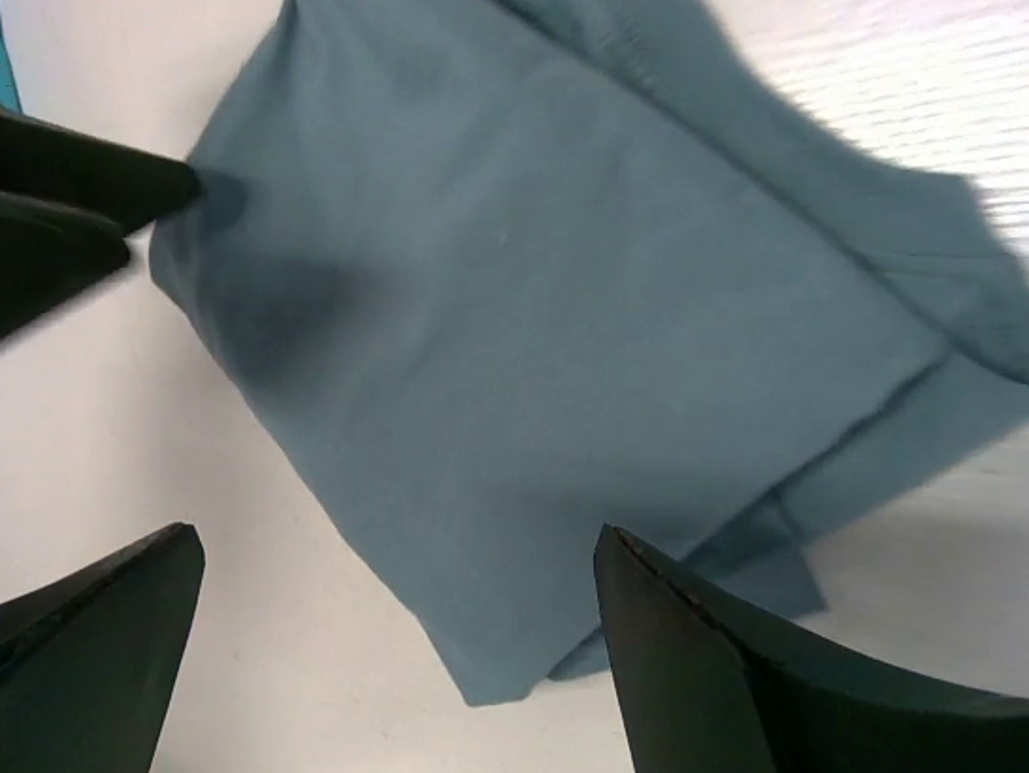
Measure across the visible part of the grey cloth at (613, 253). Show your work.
True span ≈ 21.8 cm
Edge pixels: (310, 483), (797, 115)
Span in the image = √((797 − 310)² + (483 − 115)²) = 610 px
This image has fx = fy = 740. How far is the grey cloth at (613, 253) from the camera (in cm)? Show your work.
Depth = focal length × true span ÷ span in the image = 740 × 21.8 ÷ 610 = 26.4 cm
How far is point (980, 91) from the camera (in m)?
0.18
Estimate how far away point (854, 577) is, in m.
0.22
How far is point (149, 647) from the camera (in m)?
0.12
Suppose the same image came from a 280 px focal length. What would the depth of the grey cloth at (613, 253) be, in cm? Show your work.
Depth = focal length × true span ÷ span in the image = 280 × 21.8 ÷ 610 = 10.0 cm
